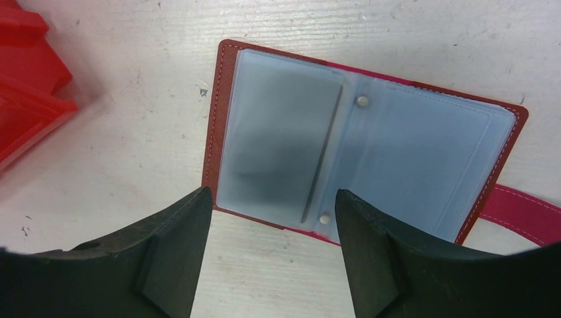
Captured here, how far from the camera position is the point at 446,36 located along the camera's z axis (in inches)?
5.38

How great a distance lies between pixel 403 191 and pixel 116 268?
0.142 metres

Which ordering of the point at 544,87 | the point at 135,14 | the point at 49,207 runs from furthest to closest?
the point at 49,207
the point at 135,14
the point at 544,87

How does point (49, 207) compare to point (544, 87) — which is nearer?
point (544, 87)

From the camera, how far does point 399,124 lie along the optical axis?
0.484 ft

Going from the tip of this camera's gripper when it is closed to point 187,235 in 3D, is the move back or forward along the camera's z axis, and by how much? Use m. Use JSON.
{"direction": "back", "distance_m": 0.042}

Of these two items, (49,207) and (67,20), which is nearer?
(67,20)

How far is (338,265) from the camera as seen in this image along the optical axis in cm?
18.8

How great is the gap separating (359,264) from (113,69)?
174mm

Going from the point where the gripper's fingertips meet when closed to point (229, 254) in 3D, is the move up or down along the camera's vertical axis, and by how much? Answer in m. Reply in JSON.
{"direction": "down", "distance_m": 0.049}

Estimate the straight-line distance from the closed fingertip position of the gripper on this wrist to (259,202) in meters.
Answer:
0.029

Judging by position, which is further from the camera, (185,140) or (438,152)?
(185,140)

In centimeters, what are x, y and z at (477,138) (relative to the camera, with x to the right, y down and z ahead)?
(10.2, -1.0, 14.6)

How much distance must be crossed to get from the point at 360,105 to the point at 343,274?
112 mm

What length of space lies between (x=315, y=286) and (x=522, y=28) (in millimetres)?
184

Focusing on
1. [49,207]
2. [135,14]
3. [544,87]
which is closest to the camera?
[544,87]

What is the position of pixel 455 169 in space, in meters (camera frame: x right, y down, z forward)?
(0.094, 0.006, 0.152)

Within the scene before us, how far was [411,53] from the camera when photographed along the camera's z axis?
0.466ft

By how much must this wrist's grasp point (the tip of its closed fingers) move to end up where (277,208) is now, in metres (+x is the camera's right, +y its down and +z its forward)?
(0.003, 0.012, 0.026)

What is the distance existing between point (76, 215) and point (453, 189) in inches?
10.15

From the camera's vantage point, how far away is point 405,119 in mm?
146

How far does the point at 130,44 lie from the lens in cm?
16.6

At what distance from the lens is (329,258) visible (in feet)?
0.617

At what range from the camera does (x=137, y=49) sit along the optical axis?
166 millimetres

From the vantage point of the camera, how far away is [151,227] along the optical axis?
9.0 cm

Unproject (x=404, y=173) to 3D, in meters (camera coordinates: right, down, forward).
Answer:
(0.068, 0.008, 0.155)

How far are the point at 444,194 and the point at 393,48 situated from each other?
0.268ft
